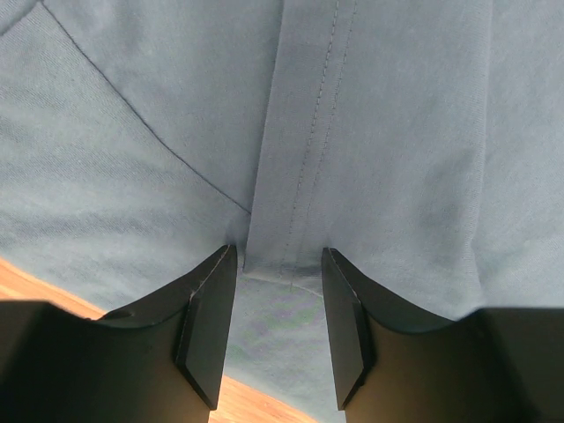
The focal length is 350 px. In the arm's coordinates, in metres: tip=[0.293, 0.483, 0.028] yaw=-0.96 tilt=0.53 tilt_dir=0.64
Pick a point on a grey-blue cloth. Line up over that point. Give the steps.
Grey-blue cloth: at (384, 131)
Where the gripper would land: (276, 252)
Gap right in the image ≈ 0.039 m
Gap up in the image ≈ 0.053 m
Image right, in the arm's axes = (cos(yaw), sin(yaw)) = (cos(-0.96), sin(-0.96)) = (0.574, -0.819)
Image up, in the arm's axes = (-sin(yaw), cos(yaw)) = (0.819, 0.574)
Move = gap right × image right + gap up × image up = 0.039 × (0.574, -0.819) + 0.053 × (0.819, 0.574) = (0.066, -0.002) m
Target = tip + move = (0.293, 0.483) + (0.066, -0.002) = (0.359, 0.481) m
Length of the move = √(0.066² + (-0.002)²) = 0.066 m
Lined up before moving (within 0.02 m)? 0.066 ≥ 0.02, so no
